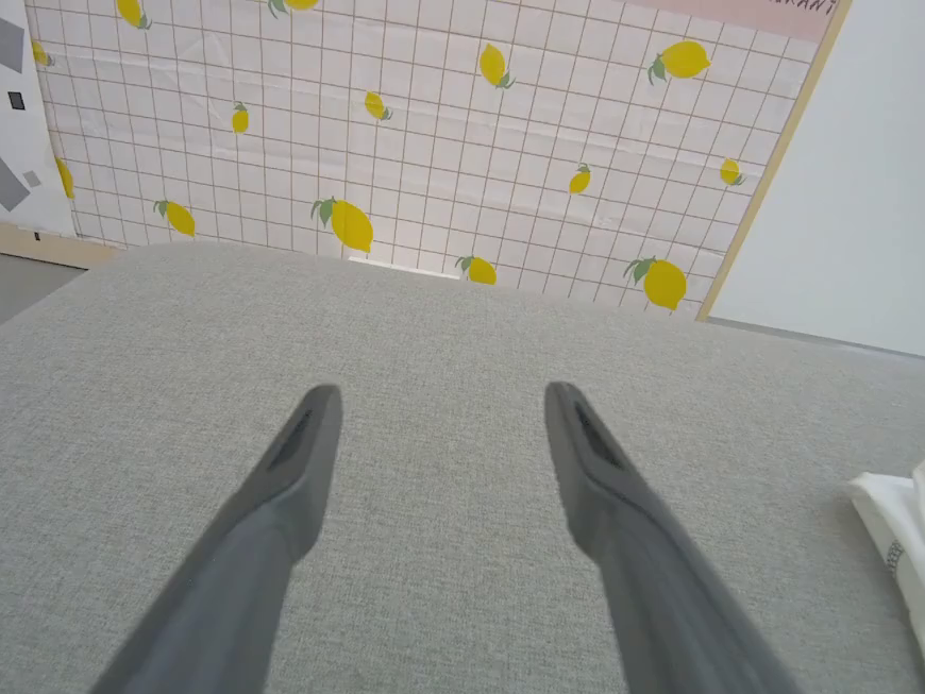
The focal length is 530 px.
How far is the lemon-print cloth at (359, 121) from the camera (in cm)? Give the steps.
Physical size ≈ 125.2 cm
Edges: (45, 82), (761, 173)
Apparent size = √((761 − 45)² + (173 − 82)²) = 722 px
Depth = focal length × physical size ÷ apparent size = 530 × 125.2 ÷ 722 = 91.9 cm
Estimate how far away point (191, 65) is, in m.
0.87
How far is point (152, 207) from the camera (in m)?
1.03
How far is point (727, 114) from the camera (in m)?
0.81
